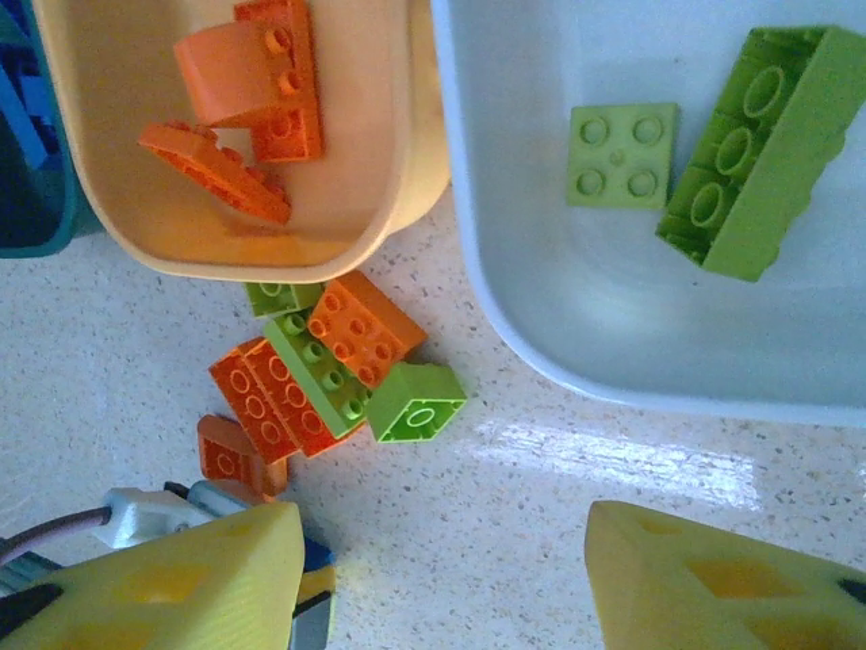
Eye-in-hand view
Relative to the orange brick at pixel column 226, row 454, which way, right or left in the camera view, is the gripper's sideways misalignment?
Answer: Right.
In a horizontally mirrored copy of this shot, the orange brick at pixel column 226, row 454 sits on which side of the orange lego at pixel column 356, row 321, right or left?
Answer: Right.
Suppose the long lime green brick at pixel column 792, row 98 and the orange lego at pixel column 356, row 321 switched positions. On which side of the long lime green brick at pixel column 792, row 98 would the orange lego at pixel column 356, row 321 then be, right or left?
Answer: Right.
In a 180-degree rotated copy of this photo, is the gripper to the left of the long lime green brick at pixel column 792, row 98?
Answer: No.
